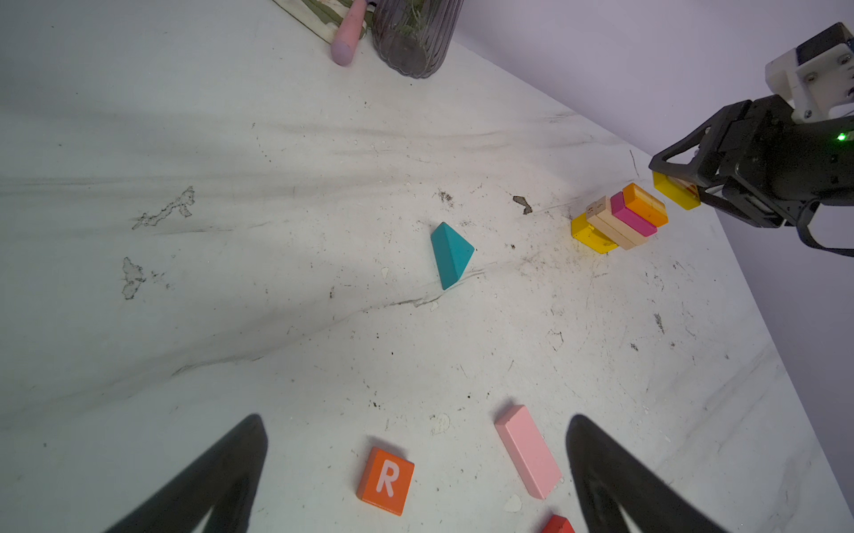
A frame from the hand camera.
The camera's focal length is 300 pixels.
For alignment with the tower @ (617, 221), the direction of travel is right.
Only counting the approach direction, the tower @ (617, 221) is forward of the fingertip plane by 295 millimetres.
